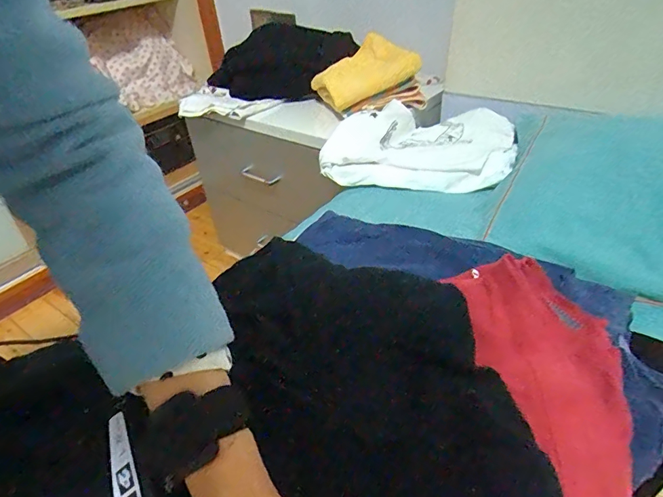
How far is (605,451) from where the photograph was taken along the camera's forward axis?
10.27 inches

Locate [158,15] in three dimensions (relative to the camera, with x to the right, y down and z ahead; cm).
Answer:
(-58.9, -79.7, 149.9)

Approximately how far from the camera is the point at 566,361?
31.5cm

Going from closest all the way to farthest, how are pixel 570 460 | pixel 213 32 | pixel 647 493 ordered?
pixel 570 460 → pixel 647 493 → pixel 213 32

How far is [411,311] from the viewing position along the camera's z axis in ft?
1.116

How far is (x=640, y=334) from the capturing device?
388mm

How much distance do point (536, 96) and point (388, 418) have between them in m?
0.726

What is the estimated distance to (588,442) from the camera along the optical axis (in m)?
0.263

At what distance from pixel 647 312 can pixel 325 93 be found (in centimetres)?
73.1

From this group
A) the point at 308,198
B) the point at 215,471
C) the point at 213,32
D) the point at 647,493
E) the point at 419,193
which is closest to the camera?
the point at 215,471

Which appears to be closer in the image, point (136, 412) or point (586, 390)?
point (136, 412)

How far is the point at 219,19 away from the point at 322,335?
1.419 m

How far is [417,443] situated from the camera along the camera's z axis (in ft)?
0.865

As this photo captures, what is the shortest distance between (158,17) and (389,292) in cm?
154.6

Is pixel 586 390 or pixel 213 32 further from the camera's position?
pixel 213 32

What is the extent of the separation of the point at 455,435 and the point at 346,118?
711 millimetres

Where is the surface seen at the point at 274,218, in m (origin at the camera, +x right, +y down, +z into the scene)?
(-0.145, -0.077, 1.114)

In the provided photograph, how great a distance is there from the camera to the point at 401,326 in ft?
1.078

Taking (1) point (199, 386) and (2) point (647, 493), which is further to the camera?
(2) point (647, 493)

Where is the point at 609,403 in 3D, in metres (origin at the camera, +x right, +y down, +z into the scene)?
(0.181, 0.101, 0.285)

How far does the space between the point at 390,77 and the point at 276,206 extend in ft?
1.316

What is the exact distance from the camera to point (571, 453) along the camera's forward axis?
0.840 feet

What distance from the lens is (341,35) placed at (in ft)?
3.318
